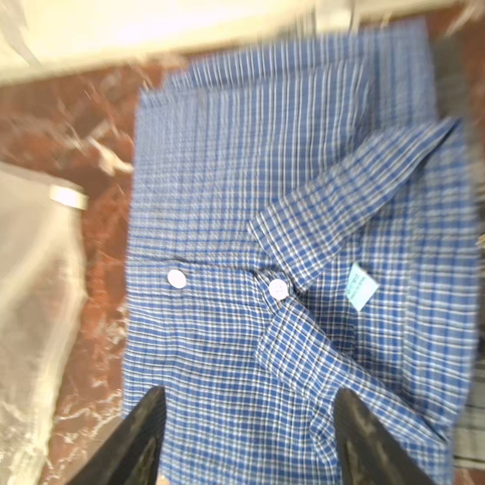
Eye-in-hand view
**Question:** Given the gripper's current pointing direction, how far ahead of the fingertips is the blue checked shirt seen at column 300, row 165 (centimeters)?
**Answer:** 12.2 centimetres forward.

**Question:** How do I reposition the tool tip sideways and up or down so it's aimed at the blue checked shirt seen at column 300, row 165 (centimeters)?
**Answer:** Translate 3.3 centimetres to the right and 5.0 centimetres up.

